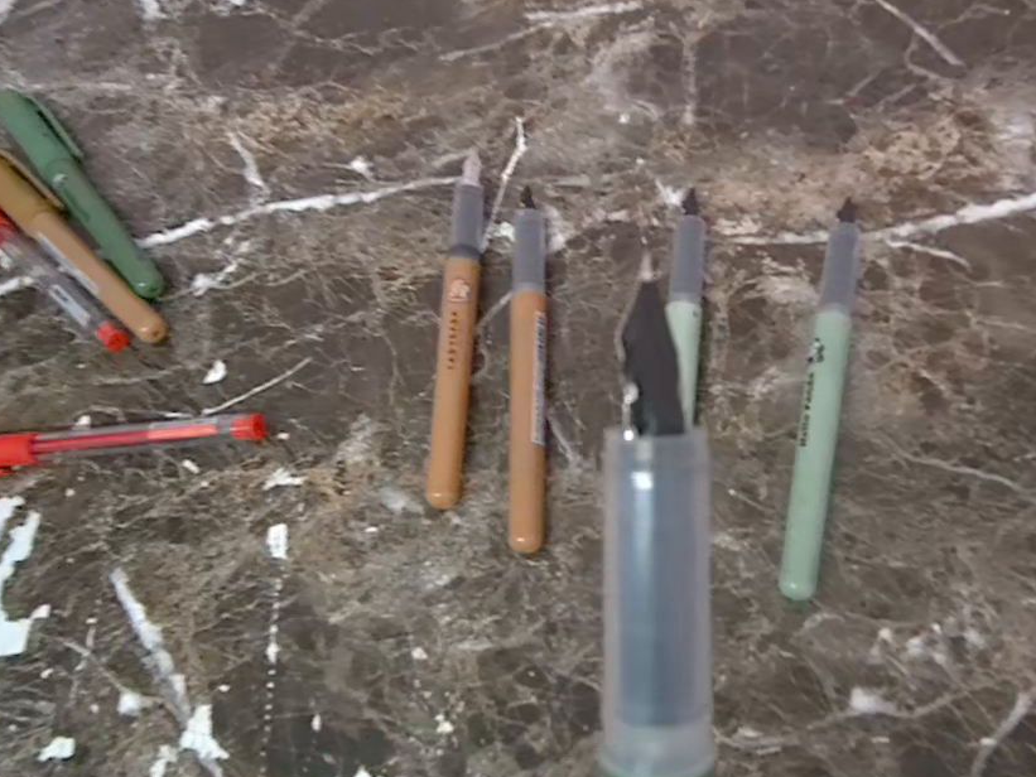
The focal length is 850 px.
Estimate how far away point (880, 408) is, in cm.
25.6
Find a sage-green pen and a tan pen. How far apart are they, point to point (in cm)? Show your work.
Sage-green pen: at (834, 323), depth ≈ 25.6 cm
Tan pen: at (456, 334), depth ≈ 28.0 cm
Difference across the image ≈ 11.9 cm
Depth difference = 28.0 − 25.6 = 2.4 cm
Straight-line distance = √(difference across the image² + depth difference²) = √(11.9² + 2.4²) = 12.1 cm
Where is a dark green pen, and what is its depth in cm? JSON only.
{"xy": [52, 155], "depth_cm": 34.7}
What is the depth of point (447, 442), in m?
0.268
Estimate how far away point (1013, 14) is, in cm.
30.1
